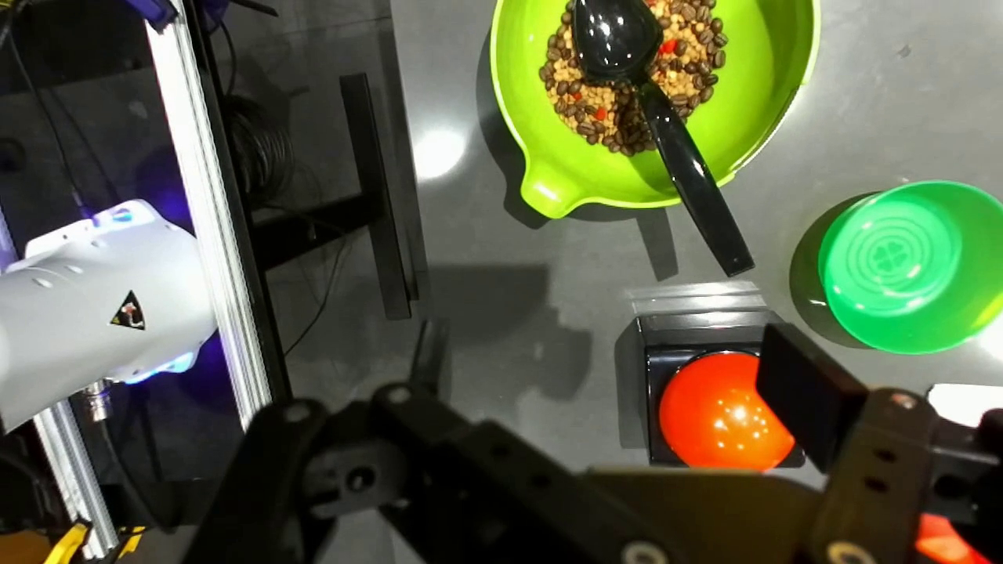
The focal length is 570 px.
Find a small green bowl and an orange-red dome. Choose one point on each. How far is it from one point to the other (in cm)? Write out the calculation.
Small green bowl: at (900, 266), depth ≈ 42.3 cm
Orange-red dome: at (724, 411), depth ≈ 36.5 cm
Offset across the image ≈ 17.8 cm
Depth offset = 42.3 - 36.5 = 5.8 cm
Straight-line distance = √(offset across the image² + depth offset²) = √(17.8² + 5.8²) = 18.7 cm
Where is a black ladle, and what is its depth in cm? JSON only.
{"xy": [690, 177], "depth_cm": 34.6}
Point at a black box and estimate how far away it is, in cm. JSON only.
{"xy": [655, 375], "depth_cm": 39.8}
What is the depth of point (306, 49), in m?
1.272
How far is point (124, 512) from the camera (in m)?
0.699
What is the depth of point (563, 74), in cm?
41.4
